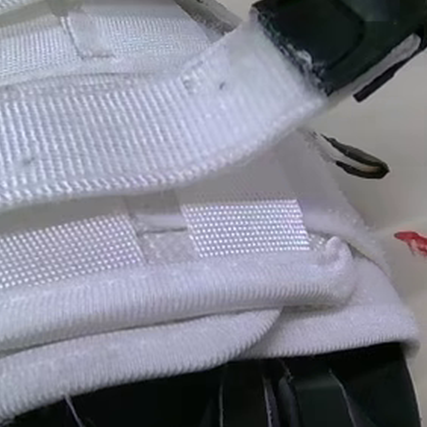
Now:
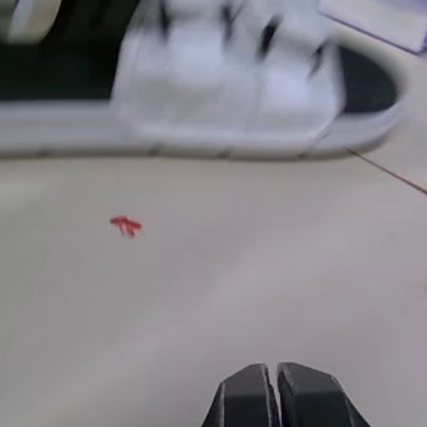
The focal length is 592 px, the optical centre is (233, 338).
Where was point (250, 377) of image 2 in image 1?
on the gripper
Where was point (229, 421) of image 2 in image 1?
on the gripper
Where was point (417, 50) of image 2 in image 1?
out of view
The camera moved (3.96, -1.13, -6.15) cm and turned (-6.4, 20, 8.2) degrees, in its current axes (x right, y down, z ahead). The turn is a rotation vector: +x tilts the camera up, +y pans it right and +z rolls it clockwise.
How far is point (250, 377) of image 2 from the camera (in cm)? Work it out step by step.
Match in image 1: it moves with the camera, so can't triangulate
Depth ≈ 8.5 cm
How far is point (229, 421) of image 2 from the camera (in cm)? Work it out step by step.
Match in image 1: it moves with the camera, so can't triangulate
Depth ≈ 7.5 cm
